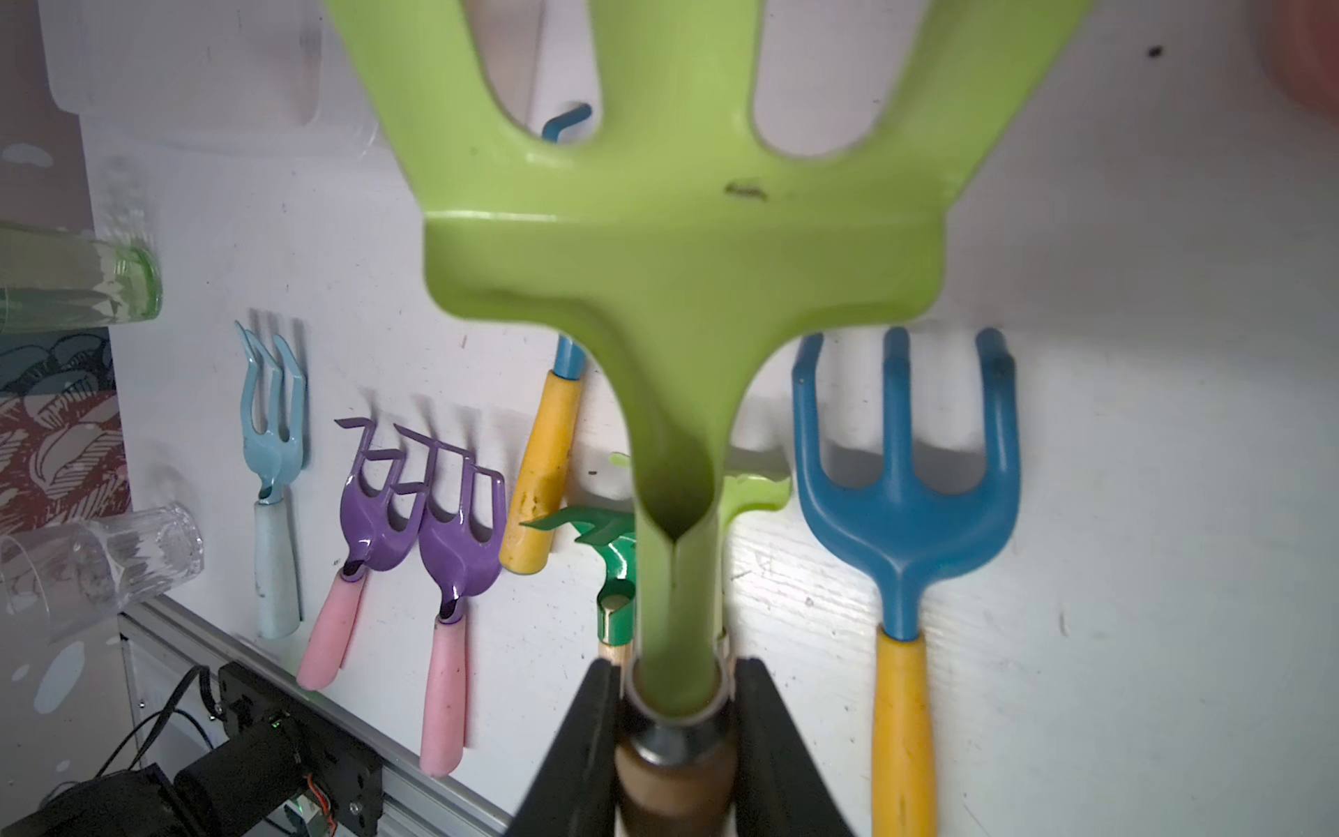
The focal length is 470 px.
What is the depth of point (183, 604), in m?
0.450
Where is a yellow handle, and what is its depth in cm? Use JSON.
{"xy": [904, 739], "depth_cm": 18.2}
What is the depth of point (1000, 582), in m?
0.181
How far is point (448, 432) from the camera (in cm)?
28.1
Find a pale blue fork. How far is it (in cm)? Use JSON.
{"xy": [272, 455], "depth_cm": 33.9}
